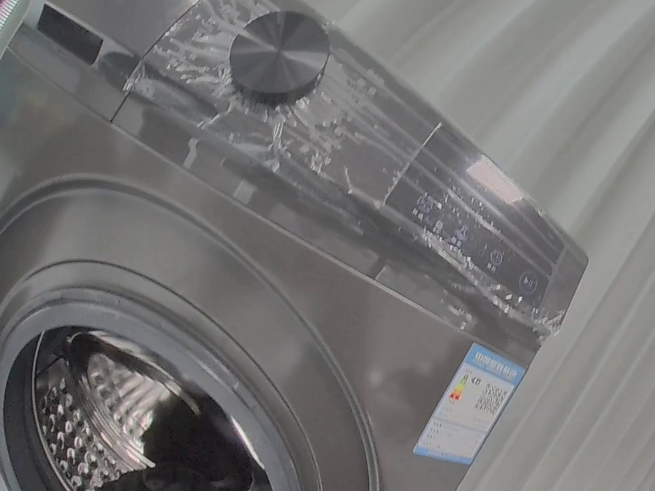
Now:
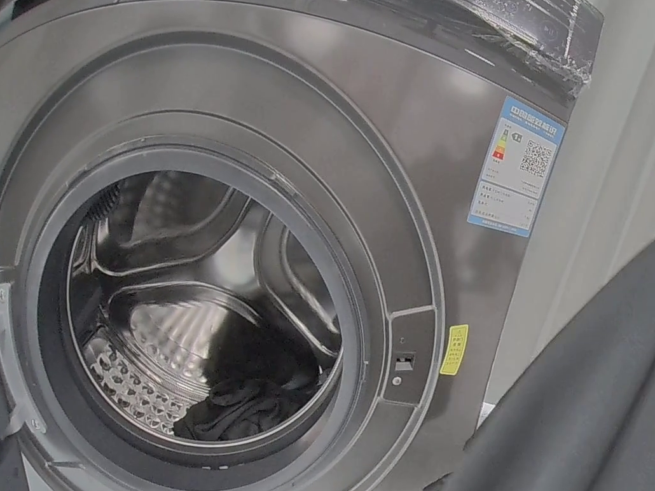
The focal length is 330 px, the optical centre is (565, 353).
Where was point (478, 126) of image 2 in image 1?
[439, 371]
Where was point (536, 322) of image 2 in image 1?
[479, 470]
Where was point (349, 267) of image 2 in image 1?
[294, 471]
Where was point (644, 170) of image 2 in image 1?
[613, 342]
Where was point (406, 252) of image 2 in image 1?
[350, 467]
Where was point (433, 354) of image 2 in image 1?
out of view
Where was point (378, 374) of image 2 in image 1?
out of view
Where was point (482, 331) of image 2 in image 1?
out of view
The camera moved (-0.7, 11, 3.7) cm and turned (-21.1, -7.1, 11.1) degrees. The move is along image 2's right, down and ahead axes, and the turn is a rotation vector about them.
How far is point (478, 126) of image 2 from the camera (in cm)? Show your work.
Match in image 1: (439, 371)
Lens distortion: too large to triangulate
Depth ≈ 22.0 cm
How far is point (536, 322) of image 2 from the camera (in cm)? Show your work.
Match in image 1: (479, 470)
Lens distortion: too large to triangulate
Depth ≈ 96.7 cm
